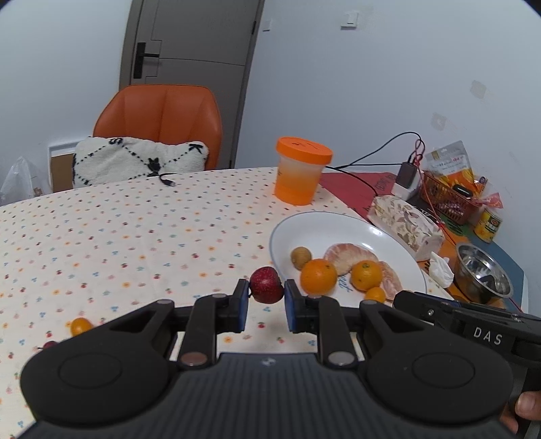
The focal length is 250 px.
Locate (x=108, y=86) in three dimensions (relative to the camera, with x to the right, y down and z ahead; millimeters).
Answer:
(-967, -846, 1125)

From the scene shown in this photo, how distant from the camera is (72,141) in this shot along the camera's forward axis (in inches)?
45.68

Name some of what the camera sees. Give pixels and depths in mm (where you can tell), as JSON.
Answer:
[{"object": "steel bowl", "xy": [482, 275]}, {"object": "orange chair", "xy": [159, 122], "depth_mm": 805}, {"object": "white plate", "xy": [304, 221], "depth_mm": 352}, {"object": "small red fruit", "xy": [266, 284], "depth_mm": 150}, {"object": "patterned tissue box", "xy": [404, 225], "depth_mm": 387}, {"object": "brown longan", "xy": [301, 257], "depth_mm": 295}]

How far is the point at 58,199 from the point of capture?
0.335 m

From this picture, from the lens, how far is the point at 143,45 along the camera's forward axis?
3.557 ft

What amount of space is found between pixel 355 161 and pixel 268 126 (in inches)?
27.83

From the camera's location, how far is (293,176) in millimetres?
435

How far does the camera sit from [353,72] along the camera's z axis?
3.011 ft

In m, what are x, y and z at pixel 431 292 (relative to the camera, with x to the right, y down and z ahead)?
(0.243, 0.100, 0.308)

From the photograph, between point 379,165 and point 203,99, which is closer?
point 203,99

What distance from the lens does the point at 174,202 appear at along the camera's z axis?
15.58 inches

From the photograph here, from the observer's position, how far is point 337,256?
31.4cm

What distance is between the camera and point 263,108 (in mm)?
1506

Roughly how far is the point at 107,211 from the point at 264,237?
252mm

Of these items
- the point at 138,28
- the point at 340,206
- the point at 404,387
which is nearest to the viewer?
the point at 404,387

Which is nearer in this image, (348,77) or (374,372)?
(374,372)

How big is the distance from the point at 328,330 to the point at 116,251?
290 millimetres

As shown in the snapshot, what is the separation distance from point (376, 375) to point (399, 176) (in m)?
0.692
